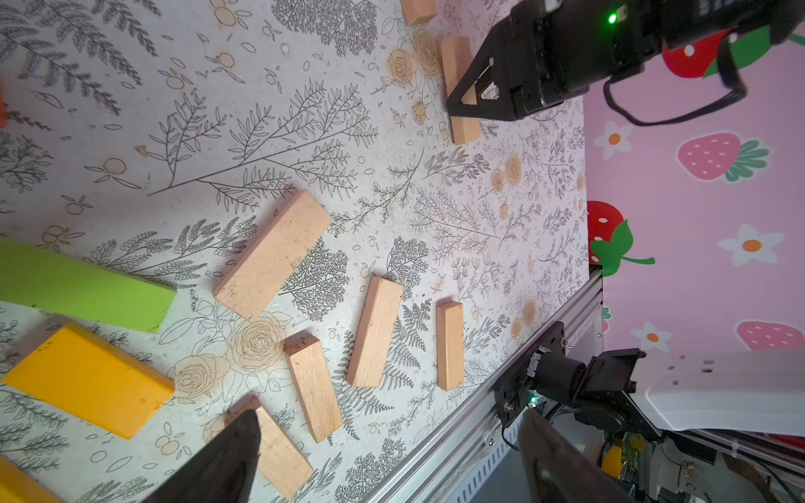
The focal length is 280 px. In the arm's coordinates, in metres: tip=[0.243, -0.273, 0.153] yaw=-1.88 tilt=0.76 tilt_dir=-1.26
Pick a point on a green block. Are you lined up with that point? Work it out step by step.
Green block: pixel (118, 296)
Where the gripper would land, going straight down: (275, 325)
Error right in the image ≈ -0.081 m
Error up in the image ≈ 0.032 m
Image right, in the arm's axes = (cos(yaw), sin(yaw)) = (cos(-1.88), sin(-1.88)) = (-0.304, -0.953)
Image up, in the arm's axes = (-sin(yaw), cos(yaw)) = (0.953, -0.304)
Move = error right × image right + error up × image up = -0.081 × (-0.304, -0.953) + 0.032 × (0.953, -0.304) = (0.055, 0.067) m
New position = tip + move = (0.243, -0.273) + (0.055, 0.067) = (0.298, -0.206) m
Distance to move = √(0.055² + 0.067²) = 0.087 m
Lined up (within 0.02 m)? 0.087 ≥ 0.02, so no
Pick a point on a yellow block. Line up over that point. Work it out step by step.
Yellow block: pixel (79, 374)
Where the gripper would land, going straight down: (275, 325)
Error right in the image ≈ -0.097 m
Error up in the image ≈ -0.004 m
Image right, in the arm's axes = (cos(yaw), sin(yaw)) = (cos(-1.88), sin(-1.88)) = (-0.304, -0.953)
Image up, in the arm's axes = (-sin(yaw), cos(yaw)) = (0.953, -0.304)
Move = error right × image right + error up × image up = -0.097 × (-0.304, -0.953) + (-0.004) × (0.953, -0.304) = (0.026, 0.094) m
New position = tip + move = (0.243, -0.273) + (0.026, 0.094) = (0.269, -0.179) m
Distance to move = √(0.026² + 0.094²) = 0.098 m
Lined up before moving (within 0.02 m)? 0.098 ≥ 0.02, so no
